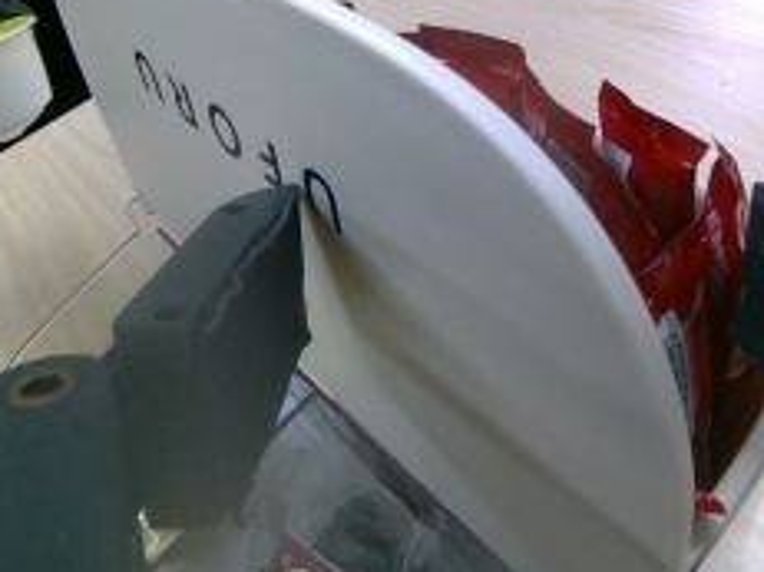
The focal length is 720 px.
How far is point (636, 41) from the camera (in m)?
0.415
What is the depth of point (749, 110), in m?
0.357
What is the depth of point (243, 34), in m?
0.079
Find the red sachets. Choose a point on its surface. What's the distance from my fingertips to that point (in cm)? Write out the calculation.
Where the fingertips would meet: pixel (518, 229), depth ≈ 11.2 cm
Red sachets: pixel (656, 203), depth ≈ 13.0 cm
Forward = object depth - fingertip depth = 13.0 - 11.2 = 1.8 cm
Right of the fingertips ≈ 2.6 cm
Down from the fingertips ≈ -0.4 cm
Distance = √(forward² + right² + down²) = √(1.8² + 2.6² + (-0.4)²) = 3.2 cm
